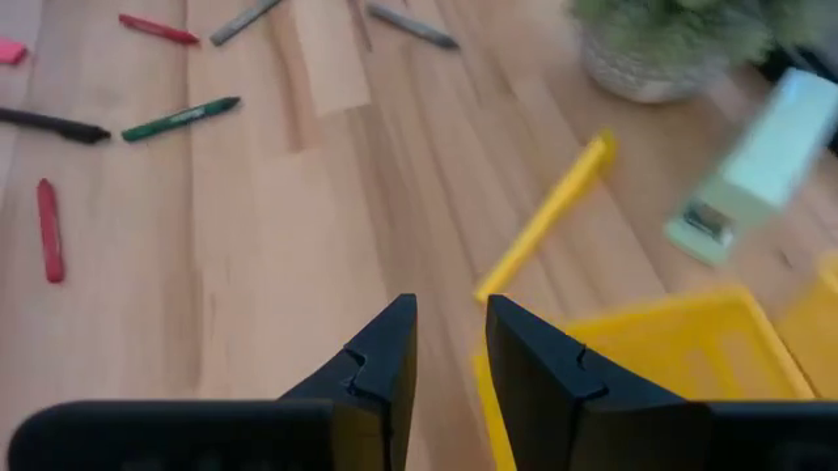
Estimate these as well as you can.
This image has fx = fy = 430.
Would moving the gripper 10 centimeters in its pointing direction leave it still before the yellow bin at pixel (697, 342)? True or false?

false

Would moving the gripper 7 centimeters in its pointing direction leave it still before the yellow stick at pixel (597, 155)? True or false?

true

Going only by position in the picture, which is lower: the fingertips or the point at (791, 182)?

the fingertips

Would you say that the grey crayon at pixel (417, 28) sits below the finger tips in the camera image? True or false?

false

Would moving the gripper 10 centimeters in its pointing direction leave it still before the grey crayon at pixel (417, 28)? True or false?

true

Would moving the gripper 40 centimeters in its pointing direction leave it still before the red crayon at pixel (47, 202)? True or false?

false

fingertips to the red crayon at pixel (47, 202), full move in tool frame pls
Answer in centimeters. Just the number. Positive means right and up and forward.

-26.6, -2.3, 18.5

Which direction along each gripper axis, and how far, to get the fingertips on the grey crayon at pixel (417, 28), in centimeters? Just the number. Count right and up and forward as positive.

-1.1, 9.2, 26.6

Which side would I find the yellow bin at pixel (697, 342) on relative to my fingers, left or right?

right

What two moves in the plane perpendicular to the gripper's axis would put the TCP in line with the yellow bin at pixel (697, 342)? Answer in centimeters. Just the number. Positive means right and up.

10.9, -4.9

